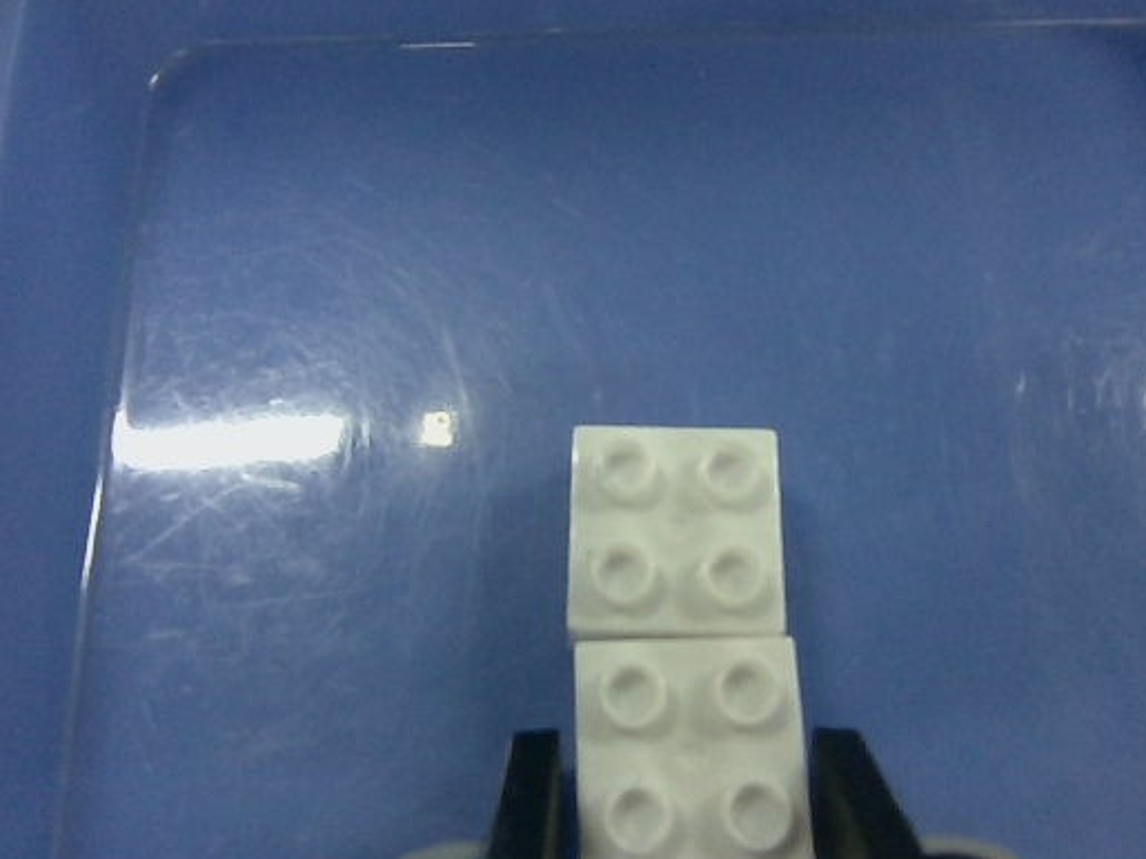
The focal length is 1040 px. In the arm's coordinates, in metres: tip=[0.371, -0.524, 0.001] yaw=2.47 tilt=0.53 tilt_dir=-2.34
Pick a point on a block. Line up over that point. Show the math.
Block: pixel (690, 771)
Where the gripper would land: (685, 793)
Gap right in the picture ≈ -0.001 m
Gap up in the picture ≈ 0.002 m
Picture right, in the arm's axes = (cos(yaw), sin(yaw)) = (cos(2.47), sin(2.47)) = (-0.783, 0.622)
Picture up, in the arm's axes = (-sin(yaw), cos(yaw)) = (-0.622, -0.783)
Move = gap right × picture right + gap up × picture up = -0.001 × (-0.783, 0.622) + 0.002 × (-0.622, -0.783) = (0.000, -0.002) m
Target = tip + move = (0.371, -0.524) + (0.000, -0.002) = (0.371, -0.526) m
Length of the move = √(0.000² + (-0.002)²) = 0.002 m
Already lined up (within 0.02 m)? 0.002 < 0.02, so yes
